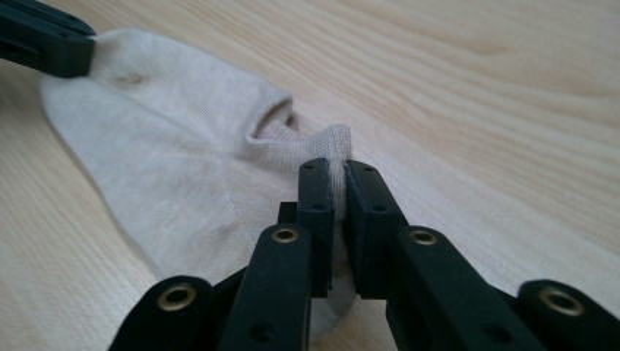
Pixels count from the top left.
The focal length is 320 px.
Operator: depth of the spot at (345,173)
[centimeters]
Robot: Roughly 9.8 cm.
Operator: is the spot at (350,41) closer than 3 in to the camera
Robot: No
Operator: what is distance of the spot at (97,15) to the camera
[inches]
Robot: About 8.3 in.
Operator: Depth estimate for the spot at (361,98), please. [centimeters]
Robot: It's about 15.7 cm away.
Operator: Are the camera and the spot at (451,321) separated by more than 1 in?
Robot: Yes
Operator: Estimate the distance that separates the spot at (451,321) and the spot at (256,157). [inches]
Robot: About 3.2 in apart.
